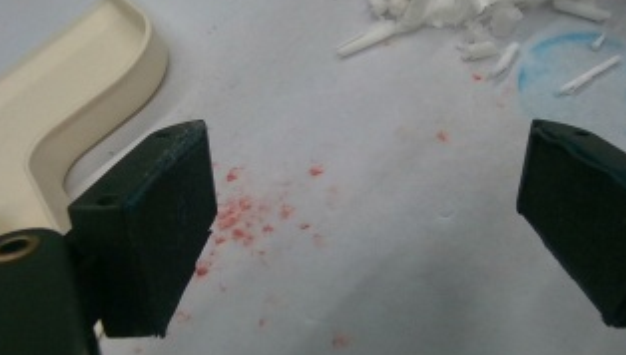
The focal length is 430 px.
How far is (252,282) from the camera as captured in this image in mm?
140

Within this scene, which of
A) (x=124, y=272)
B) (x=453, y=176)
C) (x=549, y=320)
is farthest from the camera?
(x=453, y=176)

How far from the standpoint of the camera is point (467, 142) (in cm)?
14.3

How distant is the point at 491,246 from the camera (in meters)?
0.123

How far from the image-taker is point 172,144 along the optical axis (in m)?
0.094

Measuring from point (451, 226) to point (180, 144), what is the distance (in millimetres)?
82

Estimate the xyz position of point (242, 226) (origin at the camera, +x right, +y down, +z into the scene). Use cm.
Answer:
(-2.4, 1.7, 15.2)

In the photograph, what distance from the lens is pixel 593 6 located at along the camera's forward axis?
0.156 m

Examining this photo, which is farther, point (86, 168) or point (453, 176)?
point (86, 168)

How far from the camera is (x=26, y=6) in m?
0.287

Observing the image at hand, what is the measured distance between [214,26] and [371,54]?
0.087m

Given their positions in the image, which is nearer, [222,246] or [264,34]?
[222,246]

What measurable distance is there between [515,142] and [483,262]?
0.043 metres

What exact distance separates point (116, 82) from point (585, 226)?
0.175m

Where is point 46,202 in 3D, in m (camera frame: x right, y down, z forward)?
(-0.092, 0.009, 0.156)

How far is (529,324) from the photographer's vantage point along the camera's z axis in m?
0.110

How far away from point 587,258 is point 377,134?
8.7cm

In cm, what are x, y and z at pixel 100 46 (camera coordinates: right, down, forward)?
(-11.0, -6.8, 23.4)

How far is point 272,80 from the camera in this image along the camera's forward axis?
186mm

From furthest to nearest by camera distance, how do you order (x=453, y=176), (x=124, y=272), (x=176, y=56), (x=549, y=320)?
(x=176, y=56) → (x=453, y=176) → (x=549, y=320) → (x=124, y=272)

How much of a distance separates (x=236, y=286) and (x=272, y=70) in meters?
0.095

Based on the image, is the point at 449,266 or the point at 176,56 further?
the point at 176,56

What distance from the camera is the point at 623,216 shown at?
70 mm
